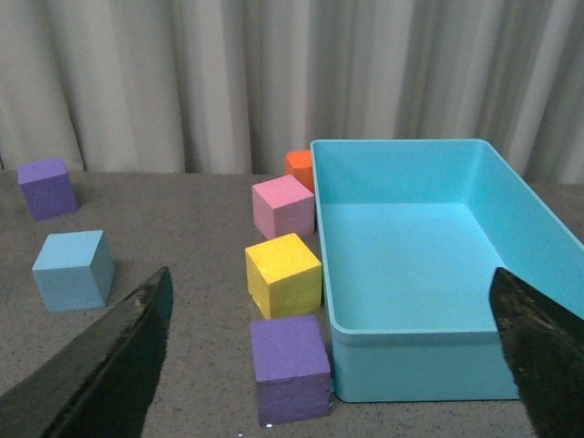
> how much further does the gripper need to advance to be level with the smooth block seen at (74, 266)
255 millimeters or so.
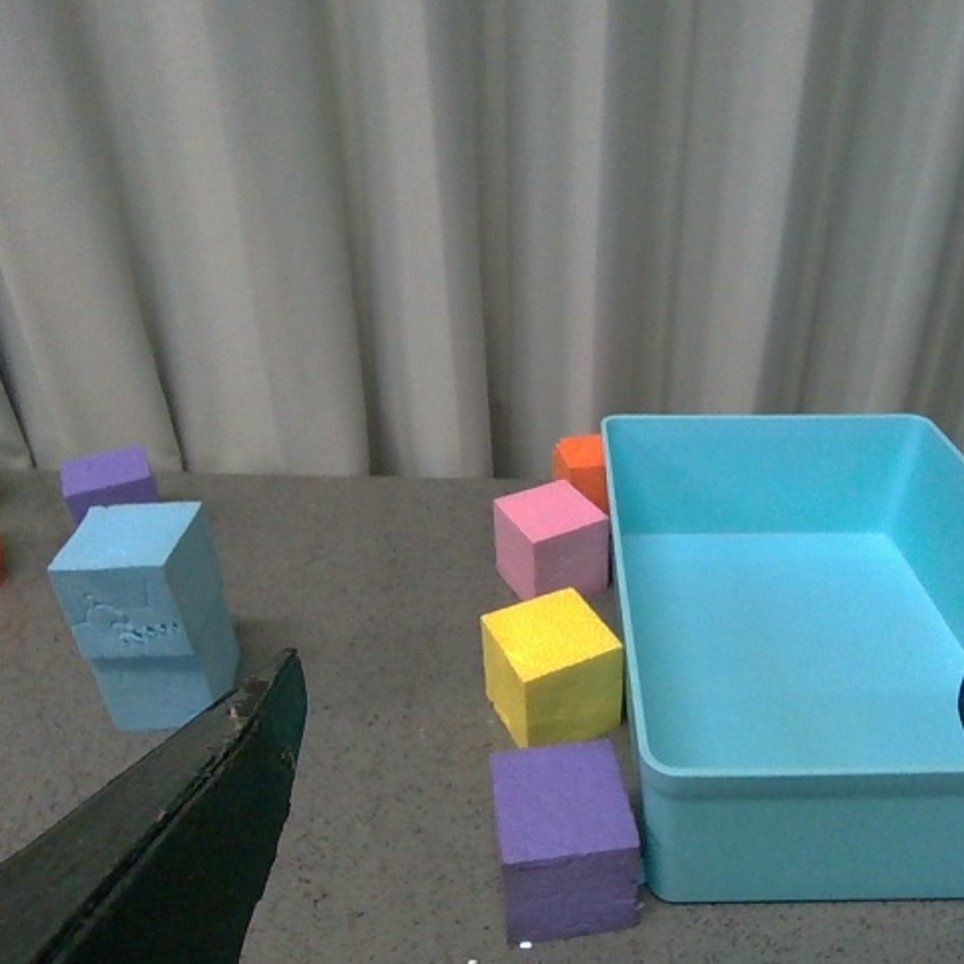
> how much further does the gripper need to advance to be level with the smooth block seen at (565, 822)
149 millimeters or so.
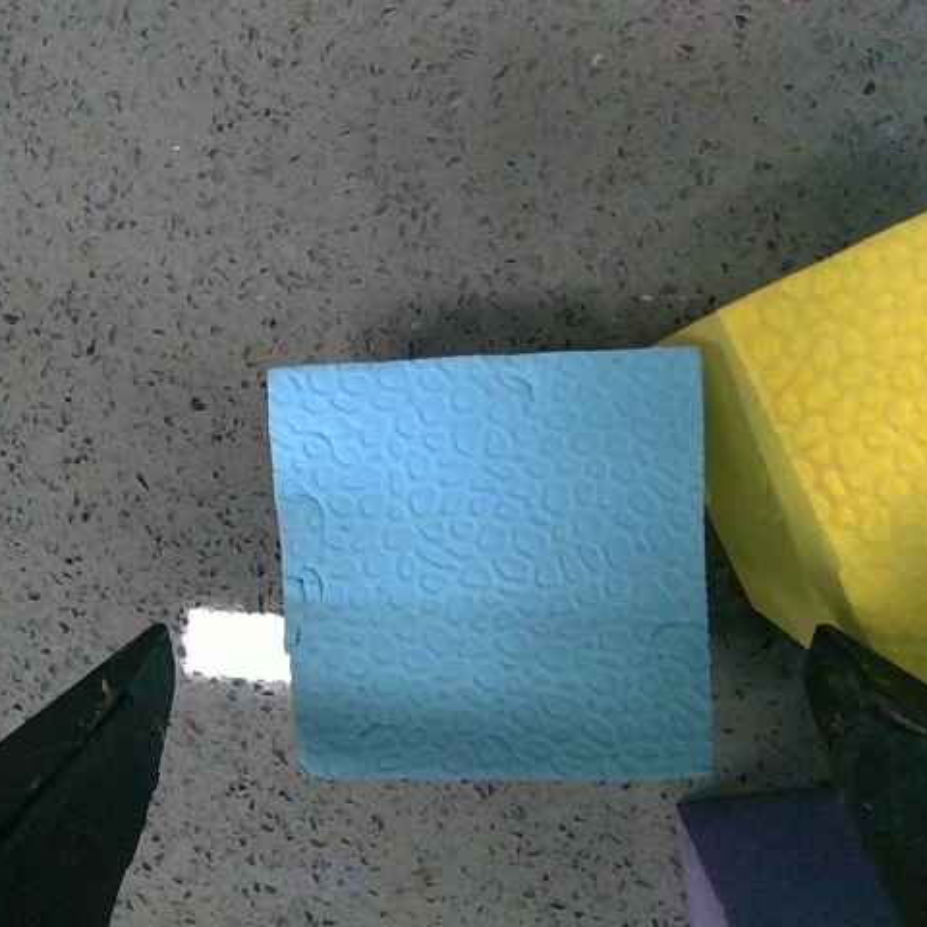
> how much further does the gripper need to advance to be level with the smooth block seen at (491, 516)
10 millimeters or so.
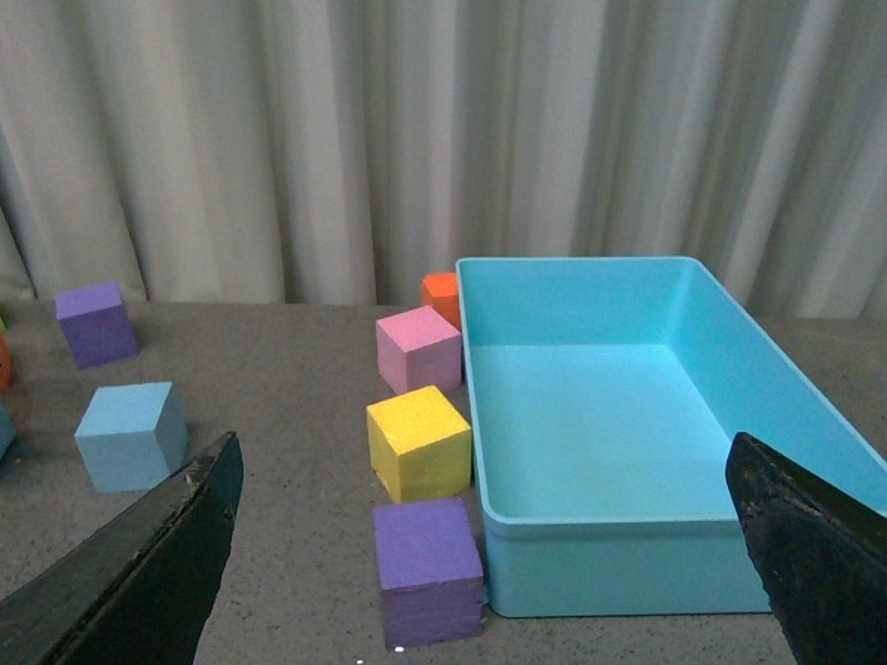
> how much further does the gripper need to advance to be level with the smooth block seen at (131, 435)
252 millimeters or so.
